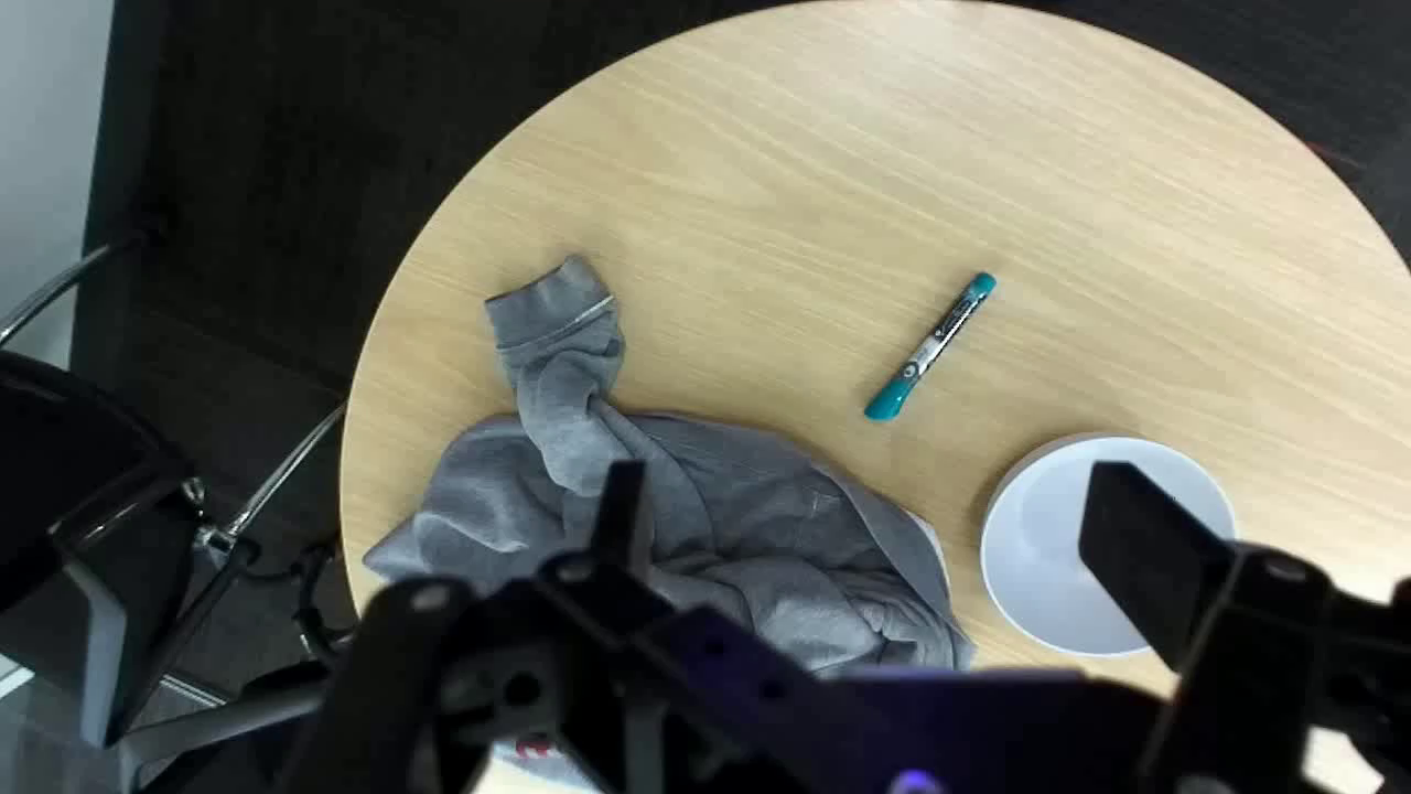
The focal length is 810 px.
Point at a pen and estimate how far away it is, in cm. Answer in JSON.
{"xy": [884, 406], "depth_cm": 60.6}
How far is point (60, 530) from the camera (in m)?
0.948
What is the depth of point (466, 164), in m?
1.431
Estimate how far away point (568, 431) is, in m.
0.586
